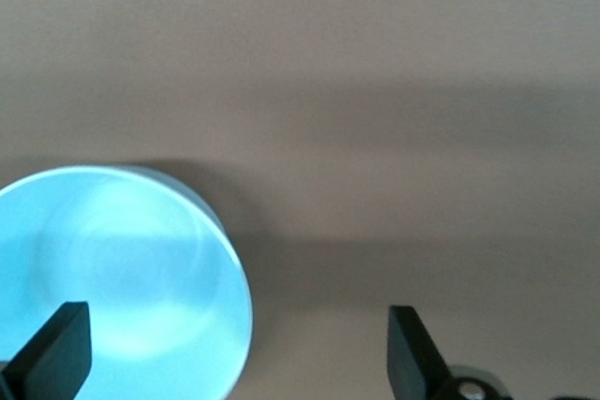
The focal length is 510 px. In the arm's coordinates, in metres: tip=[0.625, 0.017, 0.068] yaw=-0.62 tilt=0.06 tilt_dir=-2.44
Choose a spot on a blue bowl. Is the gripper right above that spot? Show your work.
Blue bowl: pixel (121, 240)
Where the gripper would land: (253, 238)
Gap right in the picture ≈ -0.059 m
Gap up in the picture ≈ 0.000 m
Picture right, in the arm's axes = (cos(yaw), sin(yaw)) = (cos(-0.62), sin(-0.62)) = (0.814, -0.581)
Picture up, in the arm's axes = (-sin(yaw), cos(yaw)) = (0.581, 0.814)
Move = gap right × picture right + gap up × picture up = -0.059 × (0.814, -0.581) + 0.000 × (0.581, 0.814) = (-0.048, 0.034) m
Target = tip + move = (0.625, 0.017) + (-0.048, 0.034) = (0.577, 0.051) m
Distance to move = √((-0.048)² + 0.034²) = 0.059 m
Lined up (within 0.02 m)? 0.059 ≥ 0.02, so no
